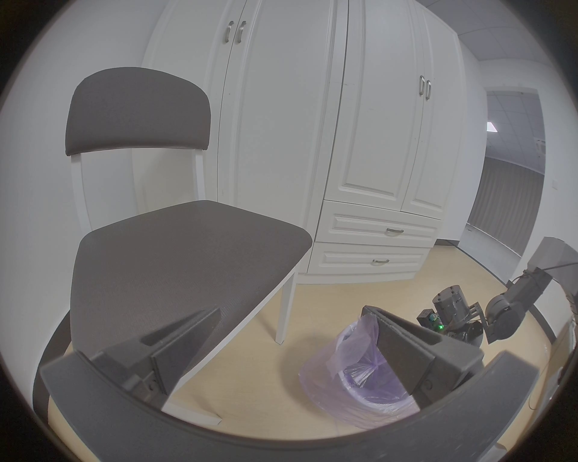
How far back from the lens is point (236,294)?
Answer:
146 millimetres
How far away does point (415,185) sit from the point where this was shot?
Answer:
591 millimetres
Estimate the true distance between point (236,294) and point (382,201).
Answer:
677 millimetres
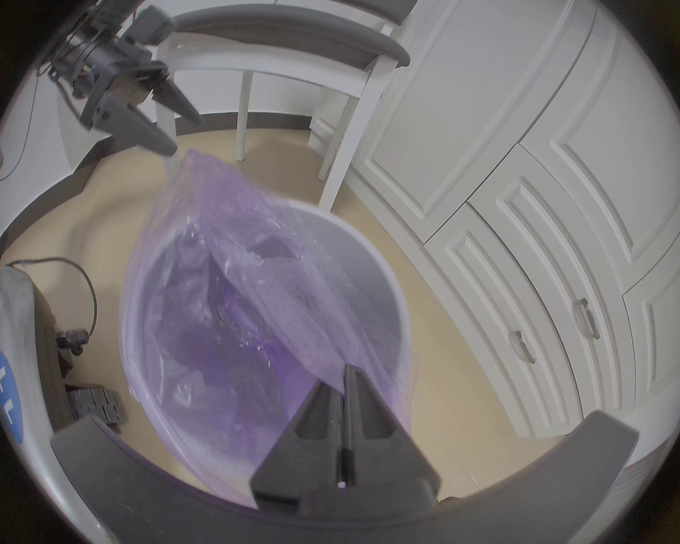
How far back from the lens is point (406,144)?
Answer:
449 millimetres
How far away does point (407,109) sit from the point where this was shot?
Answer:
398 millimetres
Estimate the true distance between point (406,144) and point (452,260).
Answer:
358 millimetres
